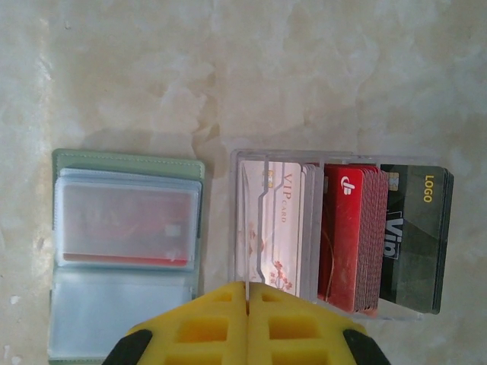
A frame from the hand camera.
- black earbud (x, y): not in view
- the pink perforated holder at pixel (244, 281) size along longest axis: not visible
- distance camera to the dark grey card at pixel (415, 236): 174 millimetres
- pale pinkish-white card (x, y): (278, 220)
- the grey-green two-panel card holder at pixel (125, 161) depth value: 208 millimetres
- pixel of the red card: (344, 229)
